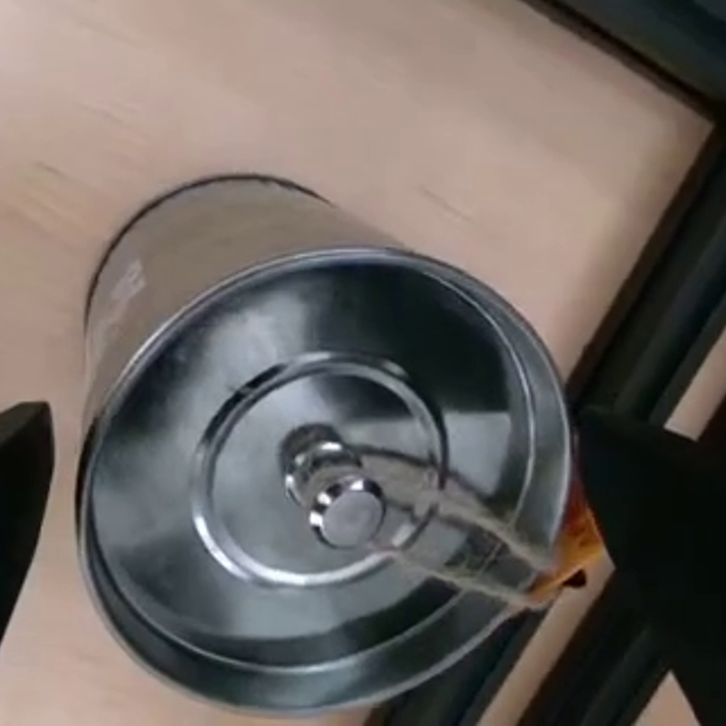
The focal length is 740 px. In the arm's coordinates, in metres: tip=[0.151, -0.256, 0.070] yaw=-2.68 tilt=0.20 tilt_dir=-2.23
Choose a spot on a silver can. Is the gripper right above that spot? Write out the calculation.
Silver can: pixel (327, 384)
Spot straight below the gripper: (302, 404)
Offset right in the picture ~ 0.005 m
Offset up in the picture ~ 0.003 m
Picture right, in the arm's axes = (cos(yaw), sin(yaw)) = (cos(-2.68), sin(-2.68)) = (-0.895, -0.445)
Picture up, in the arm's axes = (-sin(yaw), cos(yaw)) = (0.445, -0.895)
Move = offset right * picture right + offset up * picture up = 0.005 * (-0.895, -0.445) + 0.003 * (0.445, -0.895) = (-0.003, -0.005) m
Goal = tip + move = (0.151, -0.256) + (-0.003, -0.005) = (0.148, -0.261) m
Length of the move = sqrt((-0.003)**2 + (-0.005)**2) = 0.006 m
Lined up (within 0.02 m)? 0.006 < 0.02, so yes
